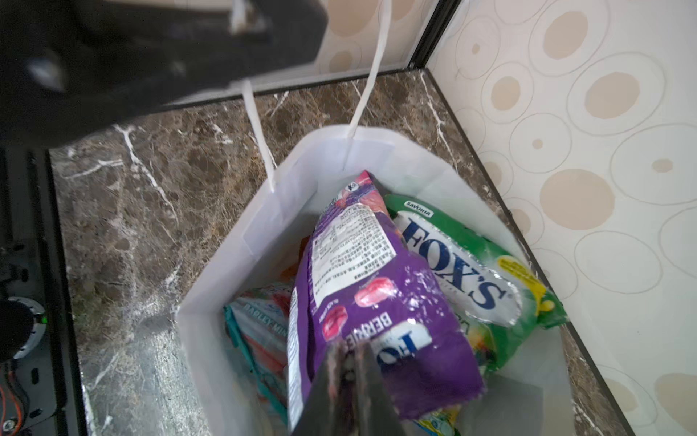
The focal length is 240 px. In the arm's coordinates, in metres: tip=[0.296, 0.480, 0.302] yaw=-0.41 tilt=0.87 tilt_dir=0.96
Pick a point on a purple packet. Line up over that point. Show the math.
Purple packet: pixel (377, 287)
Going straight down, the gripper lands at: (345, 355)
Gap right in the image: about 0.017 m
Gap up in the image: about 0.025 m
Image right, in the arm's axes = (cos(yaw), sin(yaw)) = (cos(-0.41), sin(-0.41)) = (0.917, -0.399)
Image up, in the arm's axes = (-sin(yaw), cos(yaw)) = (0.399, 0.917)
Move = gap right * image right + gap up * image up = 0.017 * (0.917, -0.399) + 0.025 * (0.399, 0.917) = (0.026, 0.016) m
Target = tip + move = (0.296, 0.480) + (0.026, 0.016) = (0.322, 0.496) m
Length of the move = sqrt(0.026^2 + 0.016^2) = 0.031 m
Lined up already (within 0.02 m)? 0.031 >= 0.02, so no
